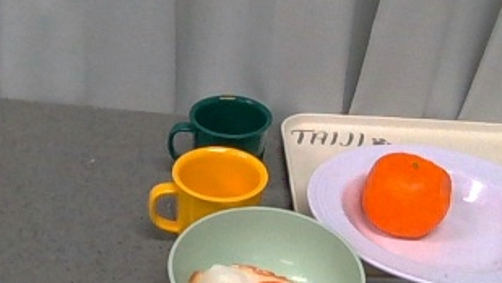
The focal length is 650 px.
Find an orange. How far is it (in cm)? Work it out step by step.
Pixel: (405, 197)
Opposite edges: (365, 180), (448, 211)
Size in the image = √((448 − 365)² + (211 − 180)²) = 89 px
True size ≈ 7.2 cm
Distance = focal length × true size / size in the image = 650 × 7.2 / 89 = 52.6 cm
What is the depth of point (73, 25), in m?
0.693
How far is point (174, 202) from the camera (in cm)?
56.1
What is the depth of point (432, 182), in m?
0.538
